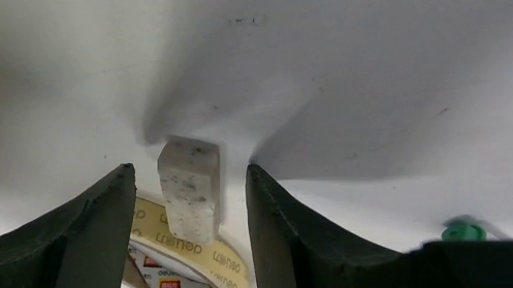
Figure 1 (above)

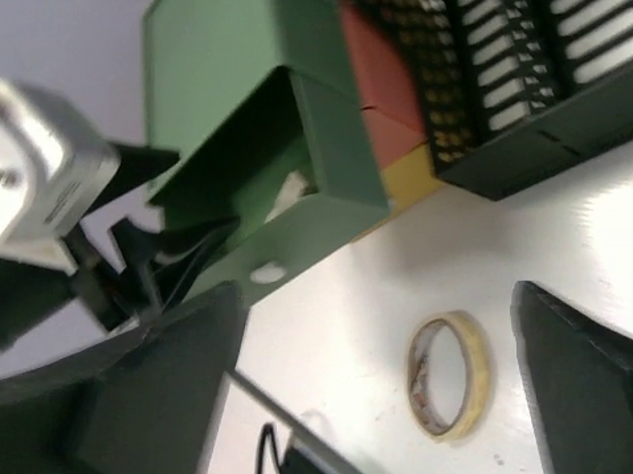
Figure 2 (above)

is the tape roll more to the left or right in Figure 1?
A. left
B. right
A. left
